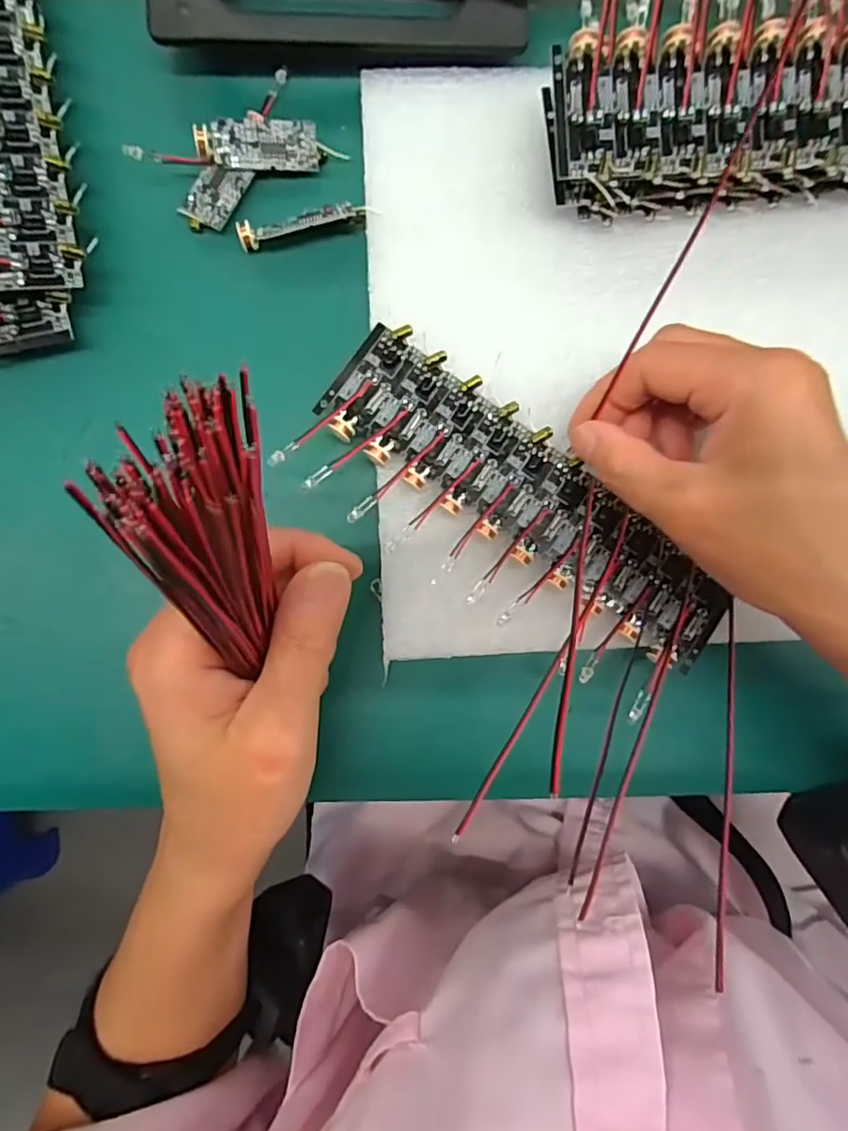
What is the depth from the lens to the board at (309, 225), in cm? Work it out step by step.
Opposite edges: (236, 236), (367, 213)
Physical size parallel to the image plane ≈ 4.9 cm
Size in pixels = sqrt((367 - 236)^2 + (236 - 213)^2) = 133 px
Focal length ≈ 580 px
Depth = focal length * physical size / size in pixels = 580 * 4.9 / 133 = 21.4 cm
